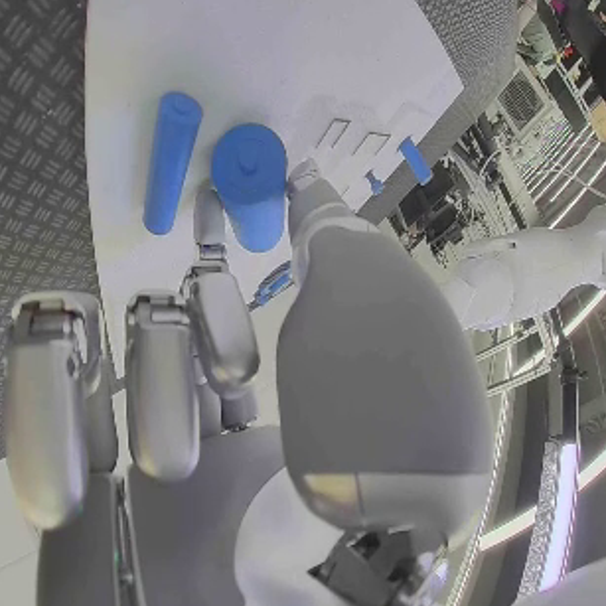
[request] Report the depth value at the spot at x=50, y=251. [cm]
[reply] From the lens, the spot at x=50, y=251 is about 8.1 cm away.
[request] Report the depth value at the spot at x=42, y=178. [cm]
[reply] From the lens, the spot at x=42, y=178 is about 5.7 cm away.
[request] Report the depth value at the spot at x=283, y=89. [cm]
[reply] From the lens, the spot at x=283, y=89 is about 10.4 cm away.
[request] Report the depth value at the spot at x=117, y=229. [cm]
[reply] From the lens, the spot at x=117, y=229 is about 10.0 cm away.
